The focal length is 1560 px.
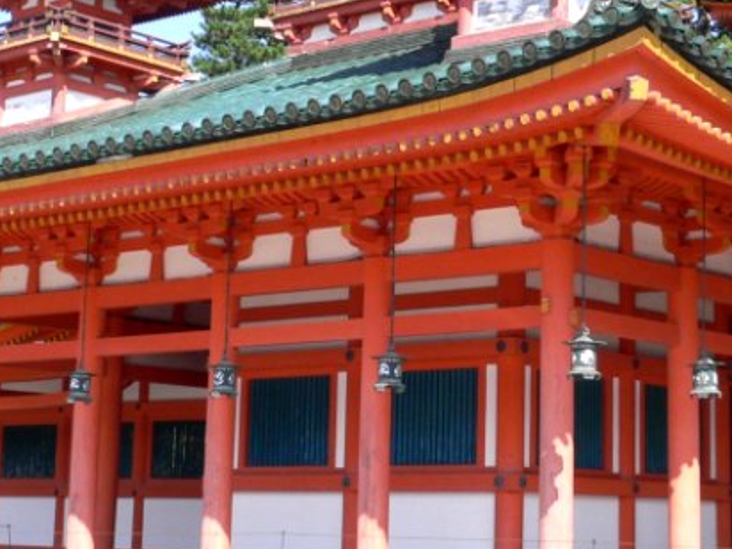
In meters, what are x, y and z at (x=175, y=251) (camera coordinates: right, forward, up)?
(-2.66, 21.92, 0.33)

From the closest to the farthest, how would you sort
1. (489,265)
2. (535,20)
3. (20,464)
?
(489,265), (535,20), (20,464)

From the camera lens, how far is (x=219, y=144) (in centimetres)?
1825

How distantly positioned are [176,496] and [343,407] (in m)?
4.86

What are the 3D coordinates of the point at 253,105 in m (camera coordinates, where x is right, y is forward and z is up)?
(-1.63, 22.48, 2.44)

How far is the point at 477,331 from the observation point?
18218mm

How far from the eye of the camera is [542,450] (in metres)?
16.8

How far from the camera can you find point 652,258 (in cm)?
1894

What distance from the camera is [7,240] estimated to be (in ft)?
77.7

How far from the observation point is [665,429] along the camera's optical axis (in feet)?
66.8

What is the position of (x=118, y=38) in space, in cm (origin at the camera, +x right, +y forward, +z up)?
(-459, 2888, 438)

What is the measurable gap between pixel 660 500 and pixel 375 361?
4499 mm

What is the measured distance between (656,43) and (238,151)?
5.72m

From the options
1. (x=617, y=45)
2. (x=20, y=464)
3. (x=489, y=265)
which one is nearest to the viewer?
(x=617, y=45)

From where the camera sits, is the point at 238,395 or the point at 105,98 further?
the point at 105,98

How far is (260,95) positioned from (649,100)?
1019 centimetres

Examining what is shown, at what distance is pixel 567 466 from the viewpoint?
1666 cm

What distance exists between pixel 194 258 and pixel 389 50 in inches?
223

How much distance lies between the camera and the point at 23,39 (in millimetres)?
28338

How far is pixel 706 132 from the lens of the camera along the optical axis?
15494mm

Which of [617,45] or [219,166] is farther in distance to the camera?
[219,166]

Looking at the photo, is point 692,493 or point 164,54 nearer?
point 692,493

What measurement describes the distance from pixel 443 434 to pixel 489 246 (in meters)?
2.58
